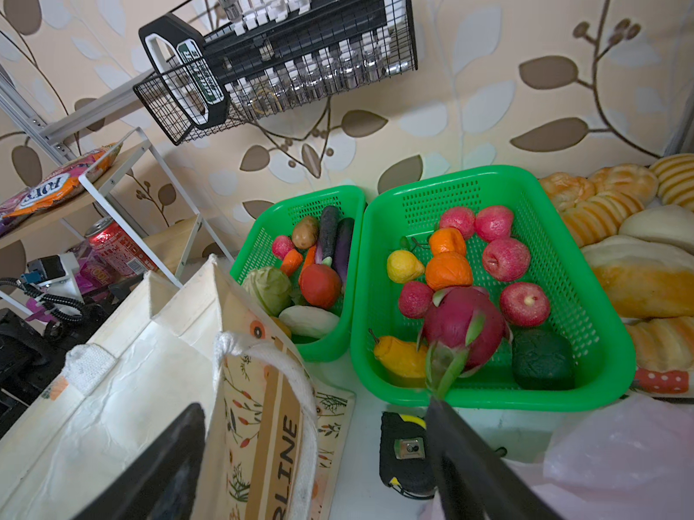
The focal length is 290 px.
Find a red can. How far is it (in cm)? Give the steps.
Position in the image: (111, 241)
Endpoints: (108, 263), (132, 240)
Span in the image = √((132 − 108)² + (263 − 240)²) = 33 px
Real span ≈ 5.6 cm
Distance = focal length × real span / span in the image = 290 × 5.6 / 33 = 49.2 cm
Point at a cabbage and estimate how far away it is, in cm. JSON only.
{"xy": [267, 284], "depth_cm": 51.9}
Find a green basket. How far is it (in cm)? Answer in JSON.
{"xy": [406, 212], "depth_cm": 56.3}
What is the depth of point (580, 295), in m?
0.311
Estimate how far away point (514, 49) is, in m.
0.429
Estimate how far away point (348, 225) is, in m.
0.617
